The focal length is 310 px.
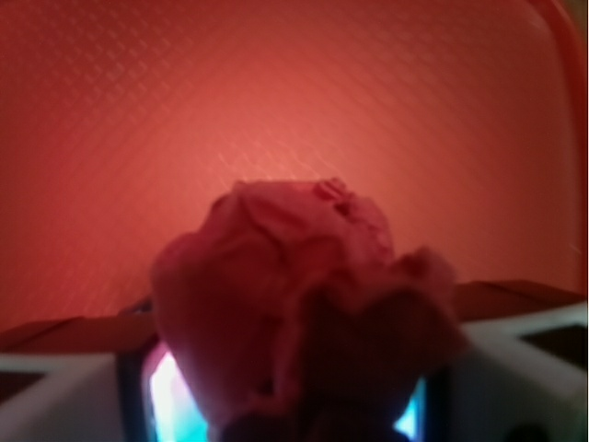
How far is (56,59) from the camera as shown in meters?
0.144

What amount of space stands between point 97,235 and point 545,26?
0.917 ft

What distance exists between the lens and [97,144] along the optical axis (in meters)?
0.146

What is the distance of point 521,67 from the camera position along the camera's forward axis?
0.514 ft

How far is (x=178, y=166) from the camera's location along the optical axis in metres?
0.148

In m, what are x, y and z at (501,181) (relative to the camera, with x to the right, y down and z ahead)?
(0.119, -0.023, 0.157)

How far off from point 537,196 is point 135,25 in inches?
9.20

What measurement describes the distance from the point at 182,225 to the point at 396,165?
111mm

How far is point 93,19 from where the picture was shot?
144mm

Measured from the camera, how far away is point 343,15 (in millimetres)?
151

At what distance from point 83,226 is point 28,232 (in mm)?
30

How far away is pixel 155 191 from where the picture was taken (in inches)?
5.79

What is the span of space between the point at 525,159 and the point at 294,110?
131 mm

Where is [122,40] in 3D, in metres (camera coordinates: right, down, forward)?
(-0.079, -0.093, 0.146)

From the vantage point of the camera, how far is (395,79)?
0.153 meters

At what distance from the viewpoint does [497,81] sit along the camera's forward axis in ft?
0.512

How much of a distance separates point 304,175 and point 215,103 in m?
0.056

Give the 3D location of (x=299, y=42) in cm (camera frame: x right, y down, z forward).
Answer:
(1.0, -9.2, 15.0)
